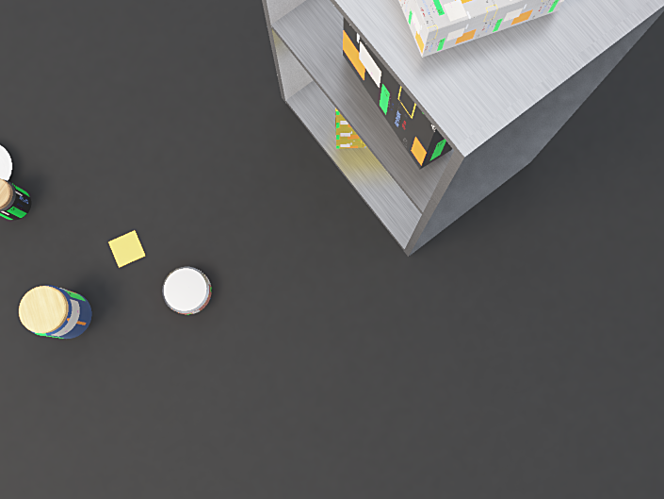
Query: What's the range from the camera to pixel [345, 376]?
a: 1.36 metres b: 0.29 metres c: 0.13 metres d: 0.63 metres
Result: a
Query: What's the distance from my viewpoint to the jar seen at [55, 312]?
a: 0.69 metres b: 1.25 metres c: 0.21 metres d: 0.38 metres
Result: b
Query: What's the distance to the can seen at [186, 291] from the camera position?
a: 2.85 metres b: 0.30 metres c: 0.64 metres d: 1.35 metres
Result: d
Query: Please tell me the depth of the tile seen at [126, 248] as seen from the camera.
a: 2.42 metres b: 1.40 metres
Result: b
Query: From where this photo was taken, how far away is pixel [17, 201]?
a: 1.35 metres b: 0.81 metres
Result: a
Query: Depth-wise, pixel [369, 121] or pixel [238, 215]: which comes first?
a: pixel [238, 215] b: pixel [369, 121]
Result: b
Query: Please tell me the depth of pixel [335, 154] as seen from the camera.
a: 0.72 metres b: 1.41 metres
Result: b
